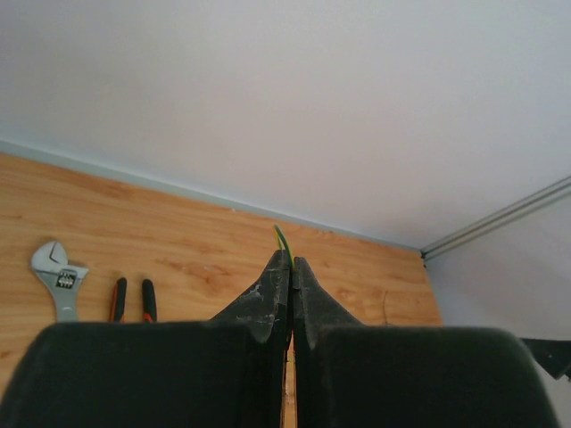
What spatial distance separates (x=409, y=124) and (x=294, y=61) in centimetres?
24.2

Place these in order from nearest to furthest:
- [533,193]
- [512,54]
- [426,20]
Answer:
[426,20]
[512,54]
[533,193]

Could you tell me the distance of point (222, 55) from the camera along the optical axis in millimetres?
434

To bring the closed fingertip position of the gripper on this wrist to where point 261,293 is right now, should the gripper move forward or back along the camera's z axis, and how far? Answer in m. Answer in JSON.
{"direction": "back", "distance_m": 0.052}

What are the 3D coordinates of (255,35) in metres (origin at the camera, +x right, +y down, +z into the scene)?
(-0.043, -0.219, 0.417)

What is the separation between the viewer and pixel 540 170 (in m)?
0.780

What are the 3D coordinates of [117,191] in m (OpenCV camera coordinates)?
(-0.279, -0.042, 0.557)

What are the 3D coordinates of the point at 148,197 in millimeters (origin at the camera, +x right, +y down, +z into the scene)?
(-240, -33, 586)

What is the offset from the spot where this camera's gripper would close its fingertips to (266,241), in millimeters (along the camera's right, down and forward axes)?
(-49, 30, 550)

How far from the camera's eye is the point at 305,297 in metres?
0.095

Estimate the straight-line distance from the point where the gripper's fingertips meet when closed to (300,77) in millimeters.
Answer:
391

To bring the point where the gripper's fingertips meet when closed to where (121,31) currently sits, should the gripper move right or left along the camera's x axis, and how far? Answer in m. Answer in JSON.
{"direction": "left", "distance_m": 0.192}

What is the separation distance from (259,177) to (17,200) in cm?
36.9

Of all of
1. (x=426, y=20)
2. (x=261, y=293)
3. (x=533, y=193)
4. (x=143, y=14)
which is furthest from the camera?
(x=533, y=193)

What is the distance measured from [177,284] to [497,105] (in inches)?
23.67

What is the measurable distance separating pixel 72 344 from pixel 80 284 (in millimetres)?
503

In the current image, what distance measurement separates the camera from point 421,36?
447 mm

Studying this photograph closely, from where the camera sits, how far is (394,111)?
1.828 ft

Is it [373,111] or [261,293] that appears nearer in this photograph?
[261,293]

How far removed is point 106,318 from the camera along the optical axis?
1.510ft

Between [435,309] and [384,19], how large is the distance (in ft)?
2.553

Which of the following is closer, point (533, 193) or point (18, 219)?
point (18, 219)

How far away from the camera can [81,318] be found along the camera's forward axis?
44.3 centimetres

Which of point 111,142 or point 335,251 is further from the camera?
point 335,251

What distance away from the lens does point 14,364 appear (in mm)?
385

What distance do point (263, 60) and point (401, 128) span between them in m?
0.273

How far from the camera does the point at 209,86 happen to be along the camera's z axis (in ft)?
1.541
